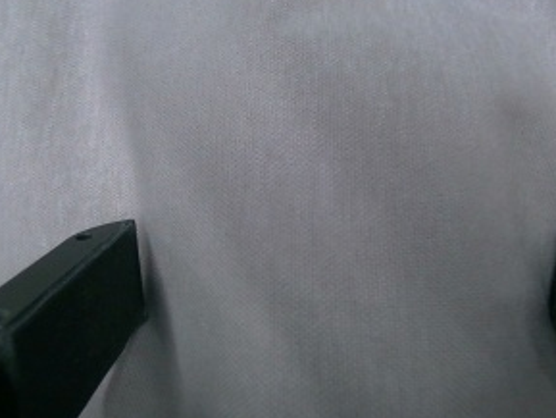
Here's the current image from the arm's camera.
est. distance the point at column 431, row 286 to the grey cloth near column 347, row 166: 38 mm
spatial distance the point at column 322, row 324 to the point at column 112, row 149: 73 mm
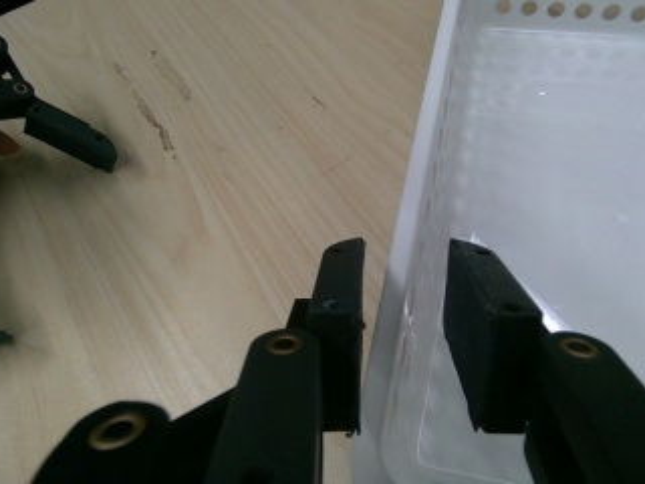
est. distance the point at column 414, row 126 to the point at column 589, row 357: 181 mm
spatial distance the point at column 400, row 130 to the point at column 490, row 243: 77 mm
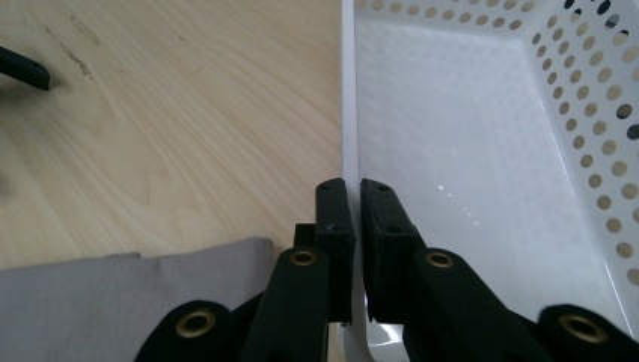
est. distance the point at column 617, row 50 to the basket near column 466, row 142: 100 mm
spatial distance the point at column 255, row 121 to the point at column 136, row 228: 110 mm
